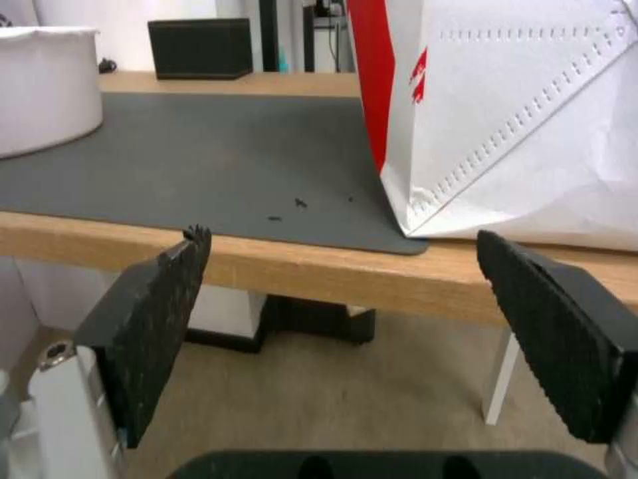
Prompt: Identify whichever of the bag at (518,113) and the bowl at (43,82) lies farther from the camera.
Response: the bowl

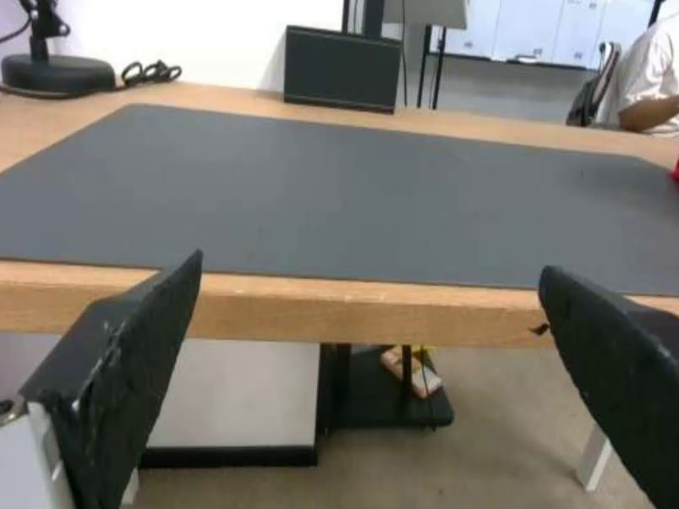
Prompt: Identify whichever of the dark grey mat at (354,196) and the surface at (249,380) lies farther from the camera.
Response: the surface at (249,380)

